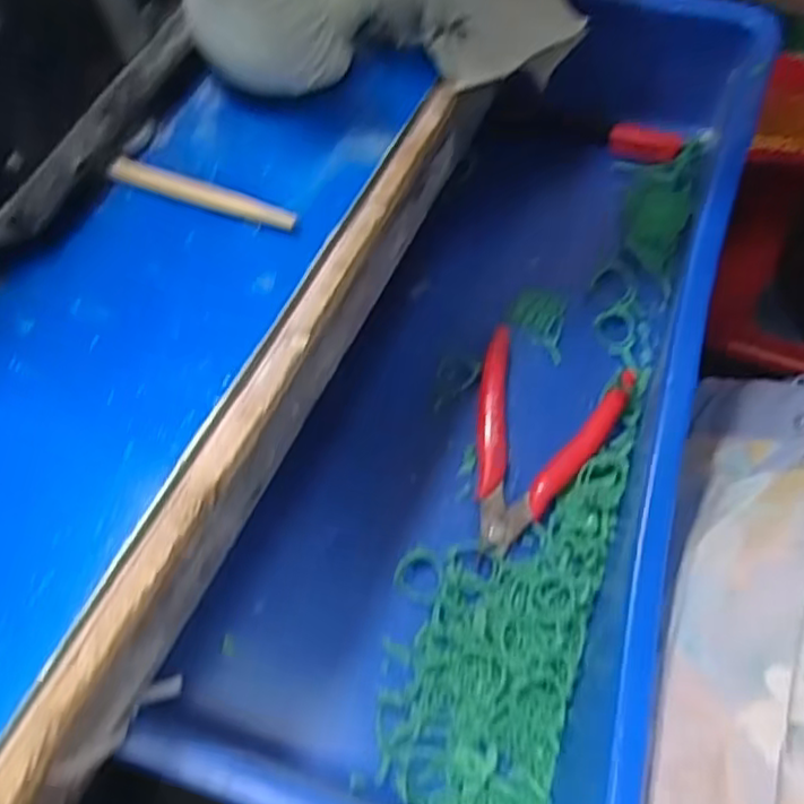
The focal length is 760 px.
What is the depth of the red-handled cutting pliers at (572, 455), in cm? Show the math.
Edge pixels: (632, 369), (485, 548)
Physical span parallel to the image plane ≈ 11.6 cm
Span in the image = sqrt((632 - 485)^2 + (548 - 369)^2) = 232 px
Distance from the camera = focal length * physical span / span in the image = 760 * 11.6 / 232 = 38.0 cm
